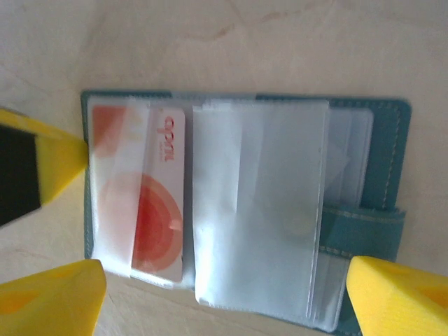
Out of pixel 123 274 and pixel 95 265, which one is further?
pixel 123 274

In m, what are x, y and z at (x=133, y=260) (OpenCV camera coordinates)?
(-0.046, 0.048, 0.146)

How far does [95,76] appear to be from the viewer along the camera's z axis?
15.1cm

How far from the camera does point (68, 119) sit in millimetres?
163

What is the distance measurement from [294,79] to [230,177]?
4.9 centimetres

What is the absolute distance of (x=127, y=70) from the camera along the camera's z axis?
14.3 cm

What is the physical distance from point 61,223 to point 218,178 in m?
0.126

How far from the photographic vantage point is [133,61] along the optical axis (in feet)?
0.461

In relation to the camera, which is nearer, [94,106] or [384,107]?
[384,107]

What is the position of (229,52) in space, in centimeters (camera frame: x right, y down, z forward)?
(0.4, -5.2, 12.2)

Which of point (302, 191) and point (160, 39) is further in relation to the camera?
point (160, 39)

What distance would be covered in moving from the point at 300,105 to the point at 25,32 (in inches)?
6.64

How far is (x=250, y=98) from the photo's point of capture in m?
0.122

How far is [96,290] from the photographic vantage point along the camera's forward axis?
0.292ft

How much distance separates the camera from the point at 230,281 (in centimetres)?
12.3

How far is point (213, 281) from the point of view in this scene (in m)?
0.125

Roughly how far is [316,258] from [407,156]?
5.3 cm
